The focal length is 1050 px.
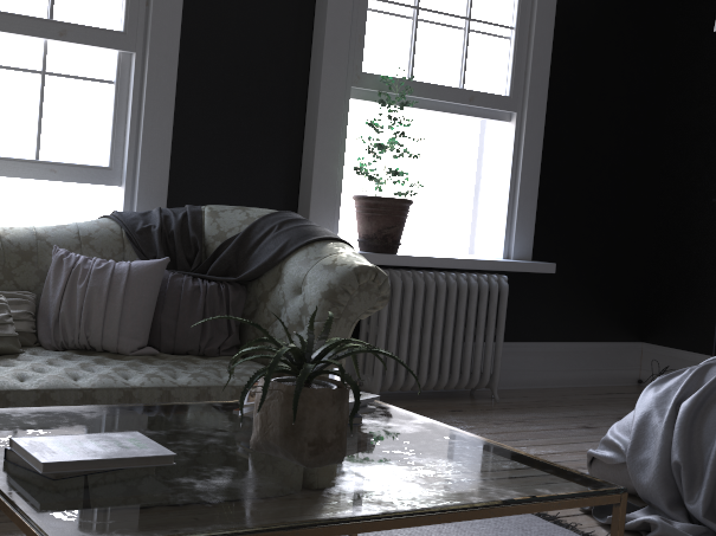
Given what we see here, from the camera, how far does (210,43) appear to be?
5.86 meters

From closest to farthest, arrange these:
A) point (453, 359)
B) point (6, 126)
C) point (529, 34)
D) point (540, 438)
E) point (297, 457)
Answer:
1. point (297, 457)
2. point (6, 126)
3. point (540, 438)
4. point (453, 359)
5. point (529, 34)

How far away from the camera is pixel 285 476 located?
7.90 ft

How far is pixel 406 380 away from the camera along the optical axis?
21.3 ft

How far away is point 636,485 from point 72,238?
274 centimetres

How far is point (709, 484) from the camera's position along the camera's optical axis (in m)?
4.23

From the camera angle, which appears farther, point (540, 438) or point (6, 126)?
point (540, 438)

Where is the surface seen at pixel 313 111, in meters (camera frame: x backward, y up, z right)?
(-6.22, 0.93, -0.27)

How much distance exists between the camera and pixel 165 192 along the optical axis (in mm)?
5646

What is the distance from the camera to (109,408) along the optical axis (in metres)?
2.92

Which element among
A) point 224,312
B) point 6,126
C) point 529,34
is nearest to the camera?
point 224,312

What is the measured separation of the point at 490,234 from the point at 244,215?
108 inches

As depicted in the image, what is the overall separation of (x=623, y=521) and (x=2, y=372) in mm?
2366

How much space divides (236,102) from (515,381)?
2902 mm

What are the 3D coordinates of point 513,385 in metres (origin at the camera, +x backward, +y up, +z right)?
(-7.45, -0.82, 1.08)

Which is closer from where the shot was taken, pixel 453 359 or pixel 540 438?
pixel 540 438

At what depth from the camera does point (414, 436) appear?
9.76ft

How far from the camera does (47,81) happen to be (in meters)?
5.32

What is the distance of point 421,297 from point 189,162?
1.65 metres

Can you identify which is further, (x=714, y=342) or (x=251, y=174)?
(x=714, y=342)

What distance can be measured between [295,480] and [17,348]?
229 centimetres

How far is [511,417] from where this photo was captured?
642 centimetres

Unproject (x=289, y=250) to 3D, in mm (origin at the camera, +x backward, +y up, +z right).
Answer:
(-4837, 82, -318)
